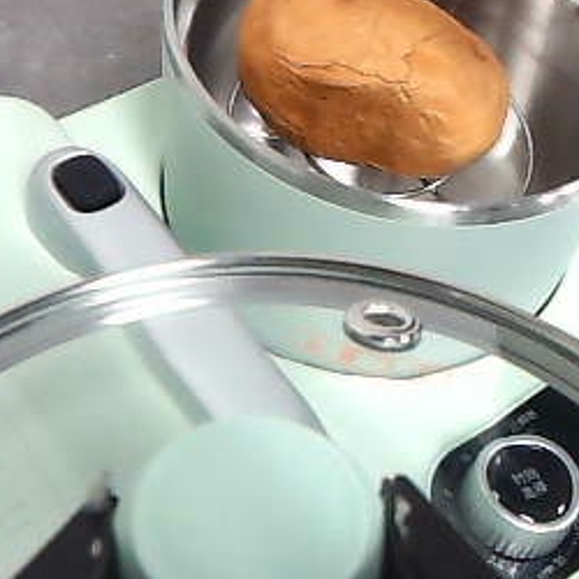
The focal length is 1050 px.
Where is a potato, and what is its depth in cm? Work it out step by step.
Pixel: (374, 68)
Edges: (236, 45), (512, 107)
Size in the image = √((512 − 236)² + (107 − 45)²) = 283 px
Physical size ≈ 9.3 cm
Distance = focal length × physical size / size in the image = 1050 × 9.3 / 283 = 34.5 cm
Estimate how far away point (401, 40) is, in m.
0.333
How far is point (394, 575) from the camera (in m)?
0.099
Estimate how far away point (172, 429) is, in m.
0.298
